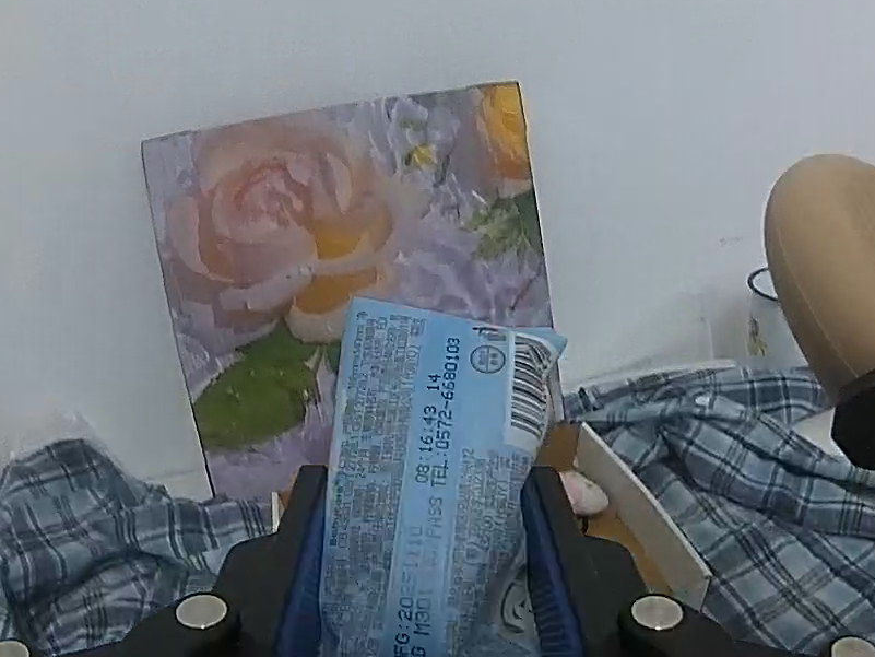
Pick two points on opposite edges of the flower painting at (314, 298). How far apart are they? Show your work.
Actual span ~ 29.5 cm
Opposite edges: (174, 323), (543, 258)
Span in pixels = sqrt((543 - 174)**2 + (323 - 258)**2) = 375 px
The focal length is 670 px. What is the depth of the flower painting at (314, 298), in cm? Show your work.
Distance from the camera = focal length * actual span / span in pixels = 670 * 29.5 / 375 = 52.7 cm
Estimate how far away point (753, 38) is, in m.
0.584
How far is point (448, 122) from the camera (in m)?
0.508
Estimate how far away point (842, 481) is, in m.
0.420
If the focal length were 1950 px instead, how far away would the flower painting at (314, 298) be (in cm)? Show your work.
Distance from the camera = focal length * actual span / span in pixels = 1950 * 29.5 / 375 = 153.4 cm
